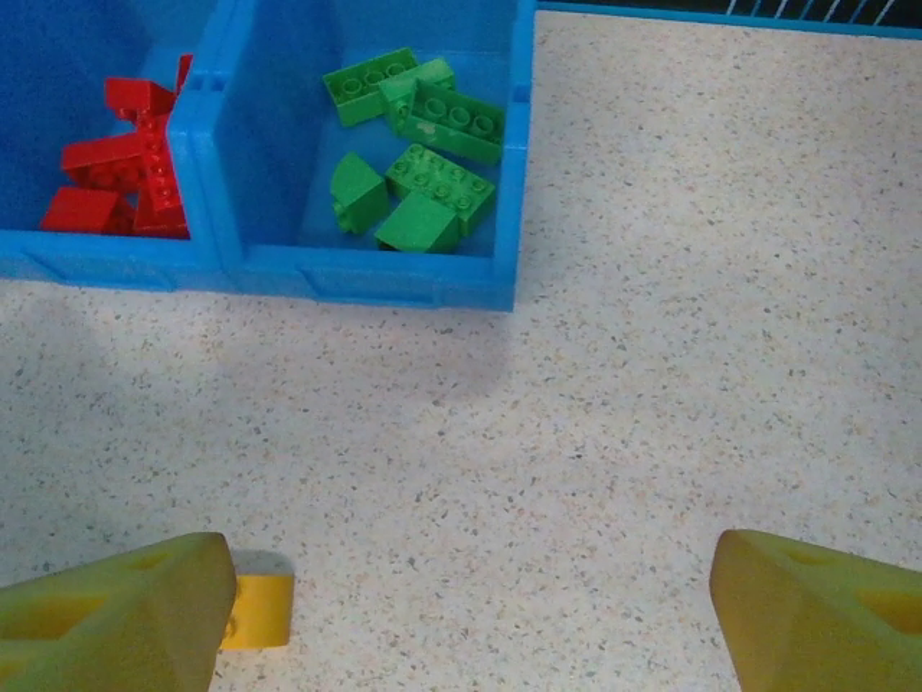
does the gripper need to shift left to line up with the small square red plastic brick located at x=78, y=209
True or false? true
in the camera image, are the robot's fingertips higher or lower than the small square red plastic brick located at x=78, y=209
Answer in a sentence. In the camera image, the robot's fingertips appear lower than the small square red plastic brick located at x=78, y=209.
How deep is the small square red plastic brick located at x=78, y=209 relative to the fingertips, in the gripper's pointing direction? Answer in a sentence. In the pointing direction, the distance still to close between the jaws and the small square red plastic brick located at x=78, y=209 is 26.7 cm.
